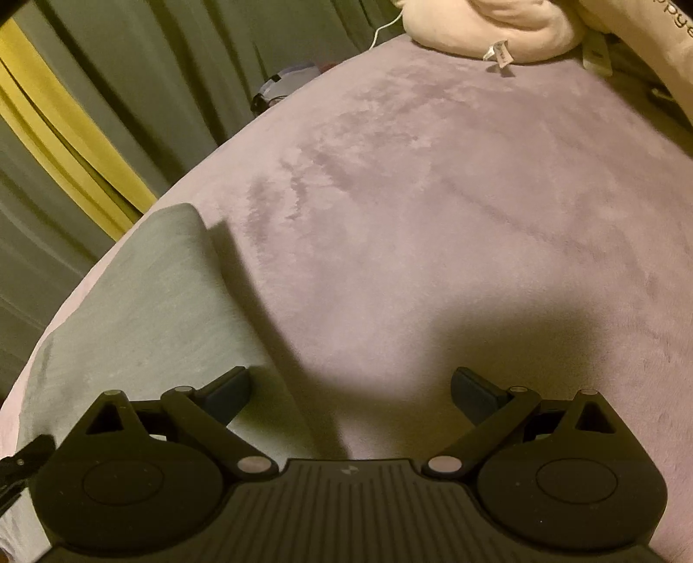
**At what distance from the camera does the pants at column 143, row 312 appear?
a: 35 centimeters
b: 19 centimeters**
b

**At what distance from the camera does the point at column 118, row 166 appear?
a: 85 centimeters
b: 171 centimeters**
a

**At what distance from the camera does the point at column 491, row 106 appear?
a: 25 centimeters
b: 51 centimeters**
a

